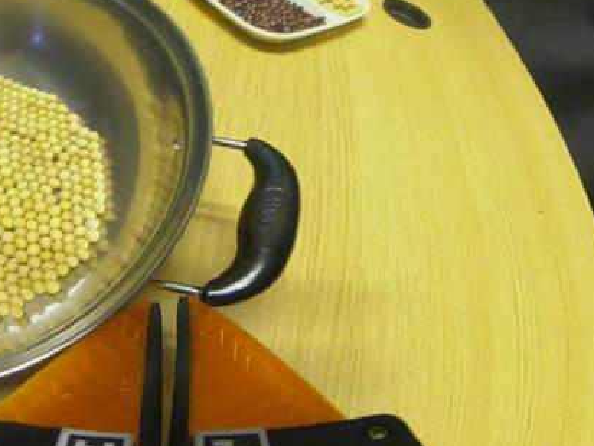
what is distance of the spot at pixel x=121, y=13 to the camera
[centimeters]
19.1

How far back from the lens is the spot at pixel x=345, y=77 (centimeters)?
33.9

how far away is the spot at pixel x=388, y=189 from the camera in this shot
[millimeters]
288

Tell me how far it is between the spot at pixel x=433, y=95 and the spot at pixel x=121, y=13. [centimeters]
25.9

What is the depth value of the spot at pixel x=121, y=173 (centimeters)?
19.9

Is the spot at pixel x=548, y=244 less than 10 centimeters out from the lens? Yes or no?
No

